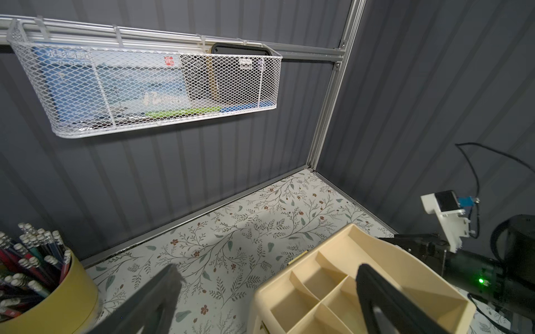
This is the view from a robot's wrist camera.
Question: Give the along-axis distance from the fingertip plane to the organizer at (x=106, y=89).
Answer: roughly 24.6 cm

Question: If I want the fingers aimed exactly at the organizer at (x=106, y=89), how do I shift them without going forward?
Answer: left by 24.7 cm and up by 5.7 cm

